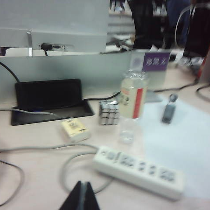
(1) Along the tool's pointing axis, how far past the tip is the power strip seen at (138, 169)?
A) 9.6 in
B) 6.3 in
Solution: A
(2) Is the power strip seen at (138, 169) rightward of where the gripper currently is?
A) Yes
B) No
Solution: A
